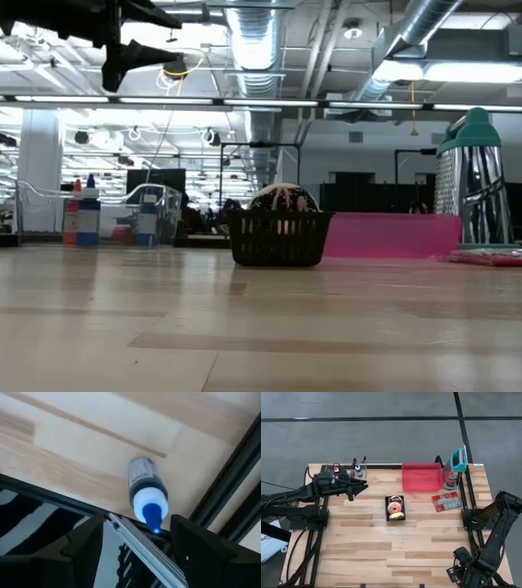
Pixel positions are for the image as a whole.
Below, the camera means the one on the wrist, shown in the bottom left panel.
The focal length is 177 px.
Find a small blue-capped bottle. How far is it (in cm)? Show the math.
Pixel: (145, 492)
Endpoints: (128, 495), (167, 494)
Size in pixels = √((167 − 128)² + (495 − 494)²) = 39 px
Real size ≈ 3.5 cm
Distance = focal length × real size ÷ size in pixels = 177 × 3.5 ÷ 39 = 15.9 cm
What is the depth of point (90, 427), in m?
0.21
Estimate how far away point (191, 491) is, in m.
0.25
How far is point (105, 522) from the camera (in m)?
0.27
